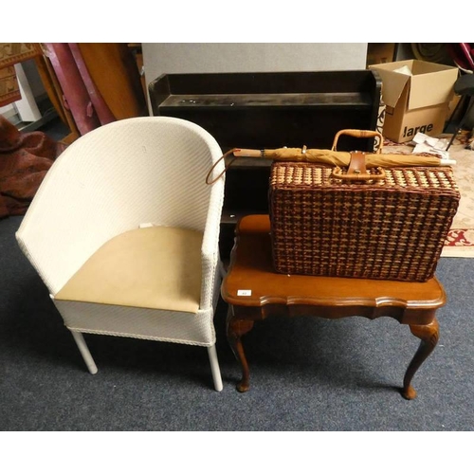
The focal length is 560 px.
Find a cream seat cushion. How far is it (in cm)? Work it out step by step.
Location: (143, 270)
Endpoints: (54, 297), (200, 261)
Apparent size = sqrt((200 - 54)^2 + (297 - 261)^2) = 150 px
Physical size: about 39.6 cm
Distance = focal length * physical size / apparent size = 560 * 39.6 / 150 = 147.8 cm
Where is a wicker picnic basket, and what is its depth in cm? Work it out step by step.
Location: (360, 218)
Endpoints: (271, 218), (451, 220)
Apparent size = sqrt((451 - 271)^2 + (220 - 218)^2) = 180 px
Physical size: about 39.8 cm
Distance = focal length * physical size / apparent size = 560 * 39.8 / 180 = 123.8 cm
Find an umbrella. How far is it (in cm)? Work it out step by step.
Location: (333, 154)
Endpoints: (209, 170), (448, 162)
Apparent size = sqrt((448 - 209)^2 + (170 - 162)^2) = 239 px
Physical size: about 53.1 cm
Distance = focal length * physical size / apparent size = 560 * 53.1 / 239 = 124.4 cm
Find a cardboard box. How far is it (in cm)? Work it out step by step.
Location: (415, 98)
Endpoints: (400, 142), (427, 62)
Apparent size = sqrt((427 - 400)^2 + (142 - 62)^2) = 84 px
Physical size: about 38.4 cm
Distance = focal length * physical size / apparent size = 560 * 38.4 / 84 = 256.0 cm
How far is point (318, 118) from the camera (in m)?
1.805
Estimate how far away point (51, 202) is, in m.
1.427
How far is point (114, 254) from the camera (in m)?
1.554
